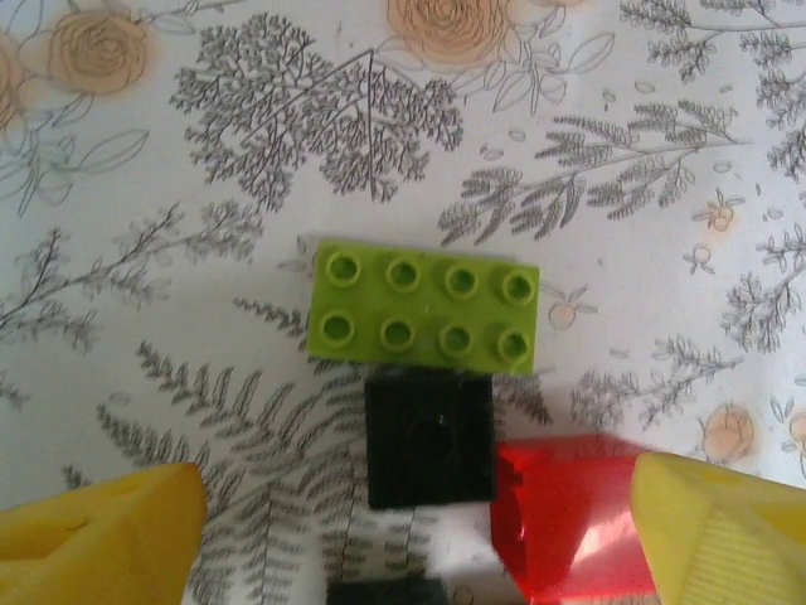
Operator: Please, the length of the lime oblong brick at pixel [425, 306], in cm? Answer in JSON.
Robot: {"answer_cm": 6.2}
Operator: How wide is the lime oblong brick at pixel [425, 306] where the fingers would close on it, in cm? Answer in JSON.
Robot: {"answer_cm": 3.1}
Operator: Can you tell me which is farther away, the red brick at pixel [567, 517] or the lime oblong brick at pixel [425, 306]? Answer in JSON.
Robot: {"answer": "lime oblong brick"}
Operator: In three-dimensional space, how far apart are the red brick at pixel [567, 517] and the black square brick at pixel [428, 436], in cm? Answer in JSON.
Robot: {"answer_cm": 3.7}
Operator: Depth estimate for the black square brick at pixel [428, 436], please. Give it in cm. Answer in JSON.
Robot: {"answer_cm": 12.1}
